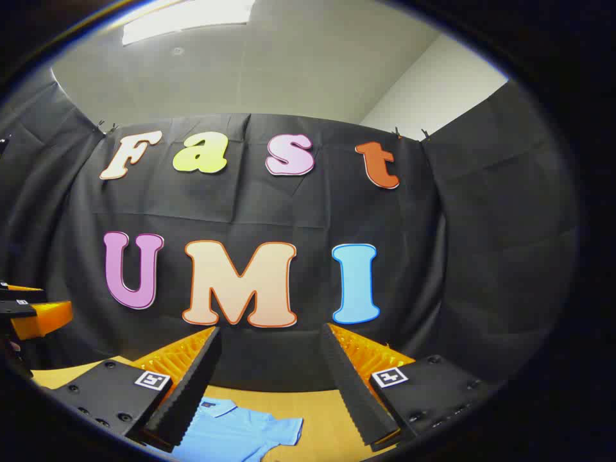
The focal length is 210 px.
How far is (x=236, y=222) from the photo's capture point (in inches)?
26.73

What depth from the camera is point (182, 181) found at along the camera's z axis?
659 mm

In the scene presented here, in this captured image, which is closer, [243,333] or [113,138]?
[243,333]

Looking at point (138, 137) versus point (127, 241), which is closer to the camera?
point (127, 241)

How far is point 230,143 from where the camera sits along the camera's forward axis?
2.643 feet

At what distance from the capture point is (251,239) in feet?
2.19

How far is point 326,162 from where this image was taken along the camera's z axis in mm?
900

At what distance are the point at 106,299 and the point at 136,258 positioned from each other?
244mm

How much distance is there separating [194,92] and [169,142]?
105.72 inches

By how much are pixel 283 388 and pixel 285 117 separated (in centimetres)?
142.5

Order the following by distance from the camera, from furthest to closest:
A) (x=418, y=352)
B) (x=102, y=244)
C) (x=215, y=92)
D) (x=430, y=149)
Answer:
(x=215, y=92) > (x=430, y=149) > (x=418, y=352) > (x=102, y=244)

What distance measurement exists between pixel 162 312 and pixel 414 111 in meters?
3.14

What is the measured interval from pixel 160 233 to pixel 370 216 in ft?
2.63

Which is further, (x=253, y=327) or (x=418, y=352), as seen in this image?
(x=418, y=352)

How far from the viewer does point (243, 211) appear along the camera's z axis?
0.70 metres

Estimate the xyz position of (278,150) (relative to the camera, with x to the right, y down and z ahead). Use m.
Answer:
(-0.119, -0.412, 0.856)

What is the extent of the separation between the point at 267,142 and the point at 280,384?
3.699 ft

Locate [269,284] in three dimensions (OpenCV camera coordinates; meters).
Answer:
(-0.117, 0.192, 0.621)

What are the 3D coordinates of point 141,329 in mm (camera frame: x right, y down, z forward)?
(-551, 389, 452)

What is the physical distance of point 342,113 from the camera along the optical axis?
3.33 metres

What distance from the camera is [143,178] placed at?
614mm

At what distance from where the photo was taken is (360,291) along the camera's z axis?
0.68 m

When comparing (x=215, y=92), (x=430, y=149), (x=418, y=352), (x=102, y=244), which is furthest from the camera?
(x=215, y=92)
